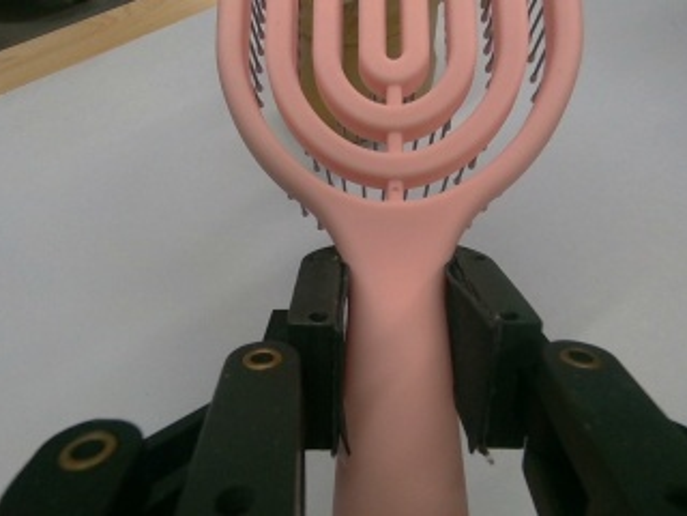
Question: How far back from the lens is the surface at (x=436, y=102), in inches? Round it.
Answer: approx. 3 inches

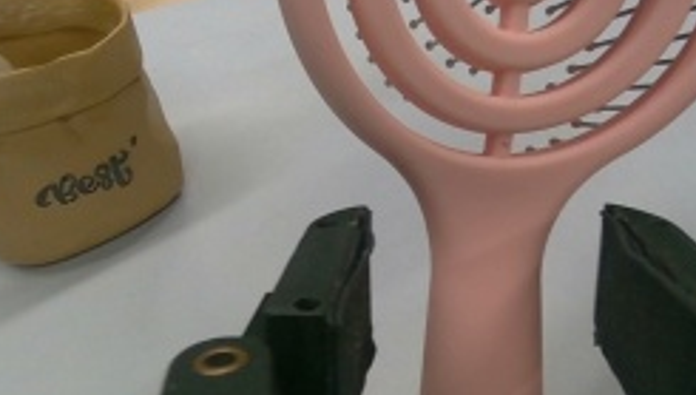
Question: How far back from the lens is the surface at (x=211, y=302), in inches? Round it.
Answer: approx. 9 inches

